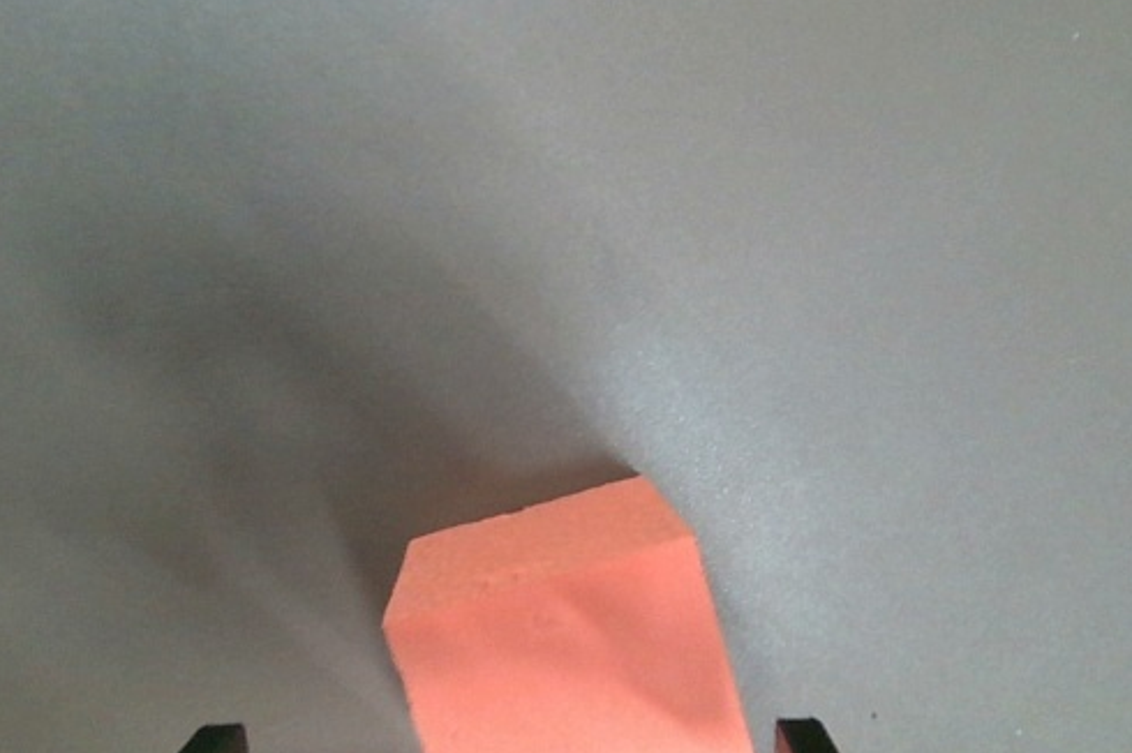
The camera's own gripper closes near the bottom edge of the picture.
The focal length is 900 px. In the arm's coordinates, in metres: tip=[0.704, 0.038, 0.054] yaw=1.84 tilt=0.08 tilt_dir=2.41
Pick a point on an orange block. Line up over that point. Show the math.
Orange block: at (555, 638)
Spot straight below the gripper: (515, 735)
Gap right in the image ≈ 0.008 m
Gap up in the image ≈ 0.019 m
Image right, in the arm's axes = (cos(yaw), sin(yaw)) = (cos(1.84), sin(1.84)) = (-0.266, 0.964)
Image up, in the arm's axes = (-sin(yaw), cos(yaw)) = (-0.964, -0.266)
Move = gap right * image right + gap up * image up = 0.008 * (-0.266, 0.964) + 0.019 * (-0.964, -0.266) = (-0.020, 0.003) m
Target = tip + move = (0.704, 0.038) + (-0.020, 0.003) = (0.684, 0.041) m
Distance to move = sqrt((-0.020)^2 + 0.003^2) = 0.02022 m
Lined up already (within 0.02 m)? 0.02022 >= 0.02, so no
